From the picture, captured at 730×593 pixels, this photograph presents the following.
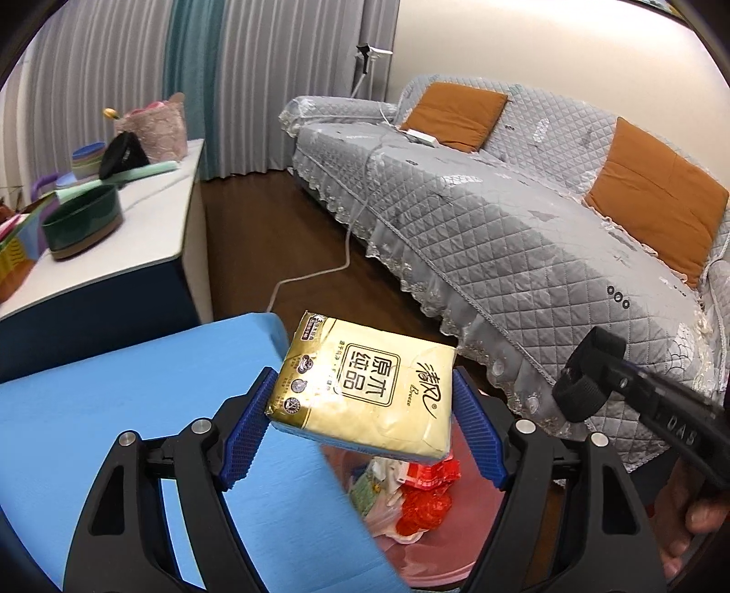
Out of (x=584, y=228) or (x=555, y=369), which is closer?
(x=555, y=369)

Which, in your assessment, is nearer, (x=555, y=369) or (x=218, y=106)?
(x=555, y=369)

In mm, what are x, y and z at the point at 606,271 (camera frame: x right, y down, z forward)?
(388, -41, 328)

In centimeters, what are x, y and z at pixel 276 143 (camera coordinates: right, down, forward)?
(-65.3, -113.0, 177.1)

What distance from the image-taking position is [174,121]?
514 millimetres

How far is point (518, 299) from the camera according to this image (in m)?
0.476

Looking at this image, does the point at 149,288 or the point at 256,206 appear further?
the point at 256,206

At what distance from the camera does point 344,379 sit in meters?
0.102

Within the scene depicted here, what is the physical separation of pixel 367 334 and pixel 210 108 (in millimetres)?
2060

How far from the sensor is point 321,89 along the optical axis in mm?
1659

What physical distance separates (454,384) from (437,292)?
59.0 centimetres

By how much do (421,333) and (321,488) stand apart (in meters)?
0.624

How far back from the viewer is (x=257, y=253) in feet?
3.323

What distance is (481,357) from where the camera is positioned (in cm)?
60.9

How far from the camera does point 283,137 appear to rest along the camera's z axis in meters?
1.757

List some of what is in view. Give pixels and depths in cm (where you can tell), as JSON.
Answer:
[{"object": "green bowl", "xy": [82, 226]}, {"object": "blue table", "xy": [114, 411]}, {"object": "white side table", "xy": [151, 219], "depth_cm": 29.6}, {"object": "yellow tissue pack", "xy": [370, 386], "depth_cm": 10.2}]

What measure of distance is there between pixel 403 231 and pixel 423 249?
0.090m

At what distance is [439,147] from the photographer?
1.012 meters
